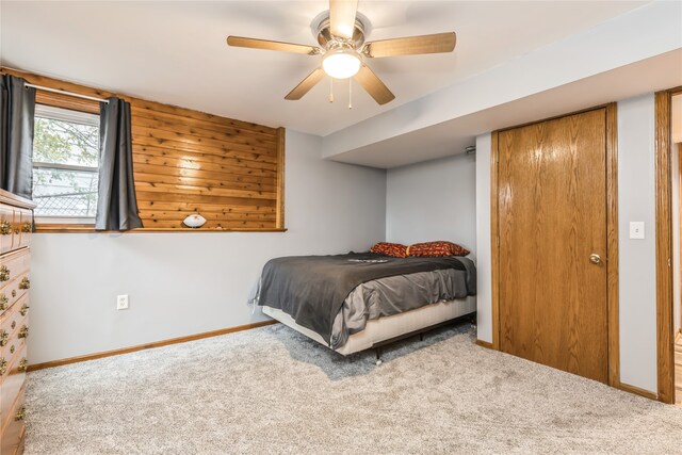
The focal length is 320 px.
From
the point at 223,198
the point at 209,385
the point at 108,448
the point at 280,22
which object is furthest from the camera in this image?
the point at 223,198

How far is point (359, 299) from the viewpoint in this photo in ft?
7.79

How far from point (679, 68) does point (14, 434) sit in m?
3.67

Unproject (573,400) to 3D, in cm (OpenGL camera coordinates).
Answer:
(147, -109, -201)

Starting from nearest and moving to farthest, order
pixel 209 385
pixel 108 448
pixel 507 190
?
1. pixel 108 448
2. pixel 209 385
3. pixel 507 190

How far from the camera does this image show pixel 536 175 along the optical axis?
2600mm

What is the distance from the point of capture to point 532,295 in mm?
2637

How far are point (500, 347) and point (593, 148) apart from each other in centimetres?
177

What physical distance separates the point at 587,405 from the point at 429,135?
236cm

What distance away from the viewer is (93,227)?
2732 mm

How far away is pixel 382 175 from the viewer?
15.9 ft

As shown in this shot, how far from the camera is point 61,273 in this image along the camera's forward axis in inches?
99.7

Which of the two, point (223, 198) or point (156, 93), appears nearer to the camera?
point (156, 93)

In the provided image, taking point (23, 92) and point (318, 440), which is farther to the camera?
point (23, 92)

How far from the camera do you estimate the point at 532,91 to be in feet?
6.86

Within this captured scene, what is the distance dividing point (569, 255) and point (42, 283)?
4038 millimetres

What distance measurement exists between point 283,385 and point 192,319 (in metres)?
1.43

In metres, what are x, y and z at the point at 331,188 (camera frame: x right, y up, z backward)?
(-0.12, 0.52, -4.25)

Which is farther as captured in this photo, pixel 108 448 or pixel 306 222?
pixel 306 222

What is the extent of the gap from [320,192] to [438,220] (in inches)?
62.2

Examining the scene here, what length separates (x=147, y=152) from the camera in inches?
117

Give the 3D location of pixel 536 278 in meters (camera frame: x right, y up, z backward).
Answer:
(1.60, -0.42, -2.61)

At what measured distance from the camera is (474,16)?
70.1 inches
